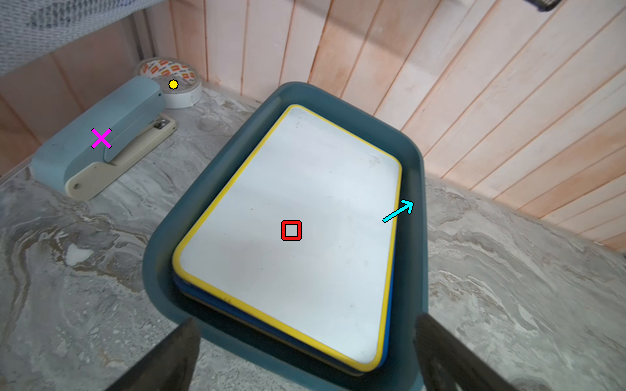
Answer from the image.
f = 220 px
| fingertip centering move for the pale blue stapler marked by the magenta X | Left: 8 in / up: 1 in. |
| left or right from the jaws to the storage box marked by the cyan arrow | Right. |
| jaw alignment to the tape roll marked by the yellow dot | Left: 8 in / up: 3 in. |
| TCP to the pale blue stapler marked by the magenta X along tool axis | 7 in. |
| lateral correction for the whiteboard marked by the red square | Left. |
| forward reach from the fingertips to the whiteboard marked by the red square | 6 in. |
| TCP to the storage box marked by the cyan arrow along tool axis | 8 in. |
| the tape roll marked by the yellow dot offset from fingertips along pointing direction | 13 in. |
